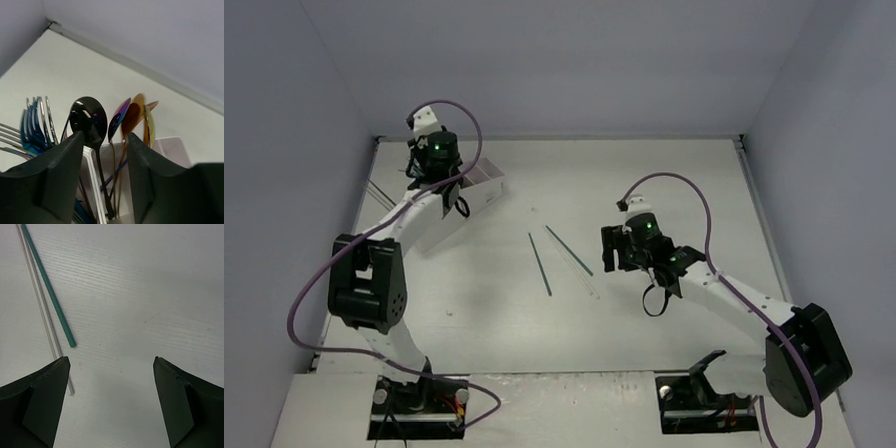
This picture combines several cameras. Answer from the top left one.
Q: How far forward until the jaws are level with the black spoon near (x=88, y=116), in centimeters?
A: Roughly 2.9cm.
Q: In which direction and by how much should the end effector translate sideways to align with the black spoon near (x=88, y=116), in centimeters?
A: For the black spoon near (x=88, y=116): 1.7cm to the left.
